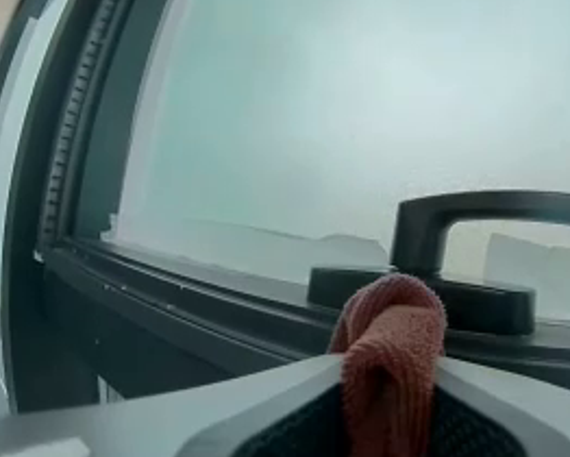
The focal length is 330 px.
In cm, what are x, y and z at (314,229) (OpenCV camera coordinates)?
(2.0, 0.1, 23.0)

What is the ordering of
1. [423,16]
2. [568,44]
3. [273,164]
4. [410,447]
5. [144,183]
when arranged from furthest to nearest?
[144,183] → [273,164] → [423,16] → [568,44] → [410,447]

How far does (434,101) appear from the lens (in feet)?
0.597

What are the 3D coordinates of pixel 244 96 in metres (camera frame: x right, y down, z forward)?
(-0.040, -0.117, 0.292)

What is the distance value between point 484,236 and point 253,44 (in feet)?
0.879

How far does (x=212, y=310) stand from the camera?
0.642 feet

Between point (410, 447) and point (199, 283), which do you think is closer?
point (410, 447)

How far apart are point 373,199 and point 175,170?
227 mm

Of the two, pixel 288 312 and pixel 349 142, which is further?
pixel 349 142

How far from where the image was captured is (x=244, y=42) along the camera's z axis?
0.999 feet

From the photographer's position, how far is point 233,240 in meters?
0.281

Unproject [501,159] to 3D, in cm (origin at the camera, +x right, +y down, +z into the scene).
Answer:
(11.9, -3.8, 15.4)

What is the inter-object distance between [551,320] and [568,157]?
91mm

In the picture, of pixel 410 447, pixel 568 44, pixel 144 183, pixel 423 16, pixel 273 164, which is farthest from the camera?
pixel 144 183

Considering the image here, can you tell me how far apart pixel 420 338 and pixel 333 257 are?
13.1cm

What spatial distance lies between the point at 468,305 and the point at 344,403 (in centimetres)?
7.7

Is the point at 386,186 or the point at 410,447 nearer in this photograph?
the point at 410,447

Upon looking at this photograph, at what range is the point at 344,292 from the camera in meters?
0.166

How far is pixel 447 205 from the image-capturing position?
0.140 m

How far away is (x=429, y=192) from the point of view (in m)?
0.180

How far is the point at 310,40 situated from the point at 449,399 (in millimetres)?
270

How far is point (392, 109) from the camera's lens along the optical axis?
7.86 inches

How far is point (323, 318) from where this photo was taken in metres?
0.160
